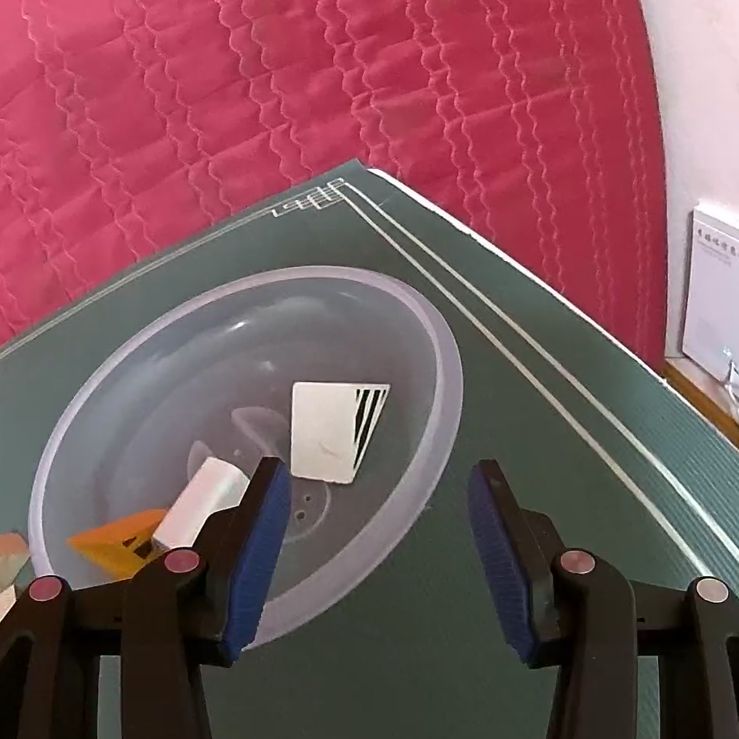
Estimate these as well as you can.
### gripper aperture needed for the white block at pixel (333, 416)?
Roughly 3.6 centimeters.

